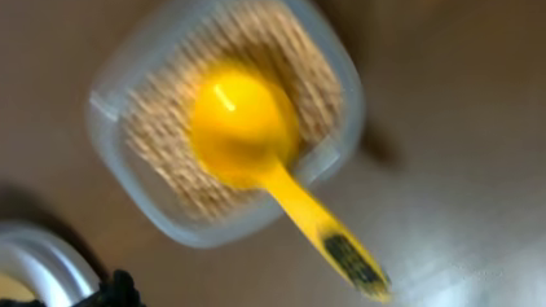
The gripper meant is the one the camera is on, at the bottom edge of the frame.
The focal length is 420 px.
Question: Along the viewing direction, how far away is the bright yellow scoop in mm? Just the number.
Answer: 247

Question: What side-to-side motion aligns the claw with the bright yellow scoop in mm? Just the number. Use signs: + is left.
Answer: +55

